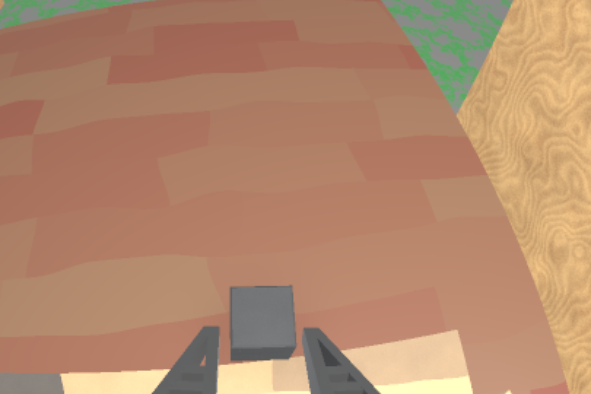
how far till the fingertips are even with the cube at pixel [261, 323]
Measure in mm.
~92 mm
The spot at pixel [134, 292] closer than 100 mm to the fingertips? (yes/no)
No
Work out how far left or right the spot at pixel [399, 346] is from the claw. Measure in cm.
Right by 10.3 cm
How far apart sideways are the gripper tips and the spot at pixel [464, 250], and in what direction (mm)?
Right by 173 mm
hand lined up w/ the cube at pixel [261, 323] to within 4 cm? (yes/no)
No
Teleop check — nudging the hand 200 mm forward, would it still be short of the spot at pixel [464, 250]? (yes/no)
No
